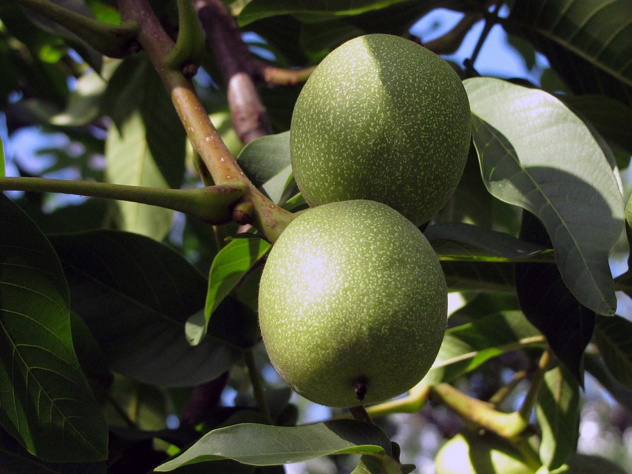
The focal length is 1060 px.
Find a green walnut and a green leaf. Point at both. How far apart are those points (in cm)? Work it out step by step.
Green walnut: at (352, 304), depth ≈ 23.1 cm
Green leaf: at (552, 180), depth ≈ 28.4 cm
Offset in the image plane ≈ 6.3 cm
Depth offset = 28.4 − 23.1 = 5.3 cm
Straight-line distance = √(offset in the image plane² + depth offset²) = √(6.3² + 5.3²) = 8.2 cm
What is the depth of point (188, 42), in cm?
29.0
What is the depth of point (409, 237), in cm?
24.4
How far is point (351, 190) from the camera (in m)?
0.26
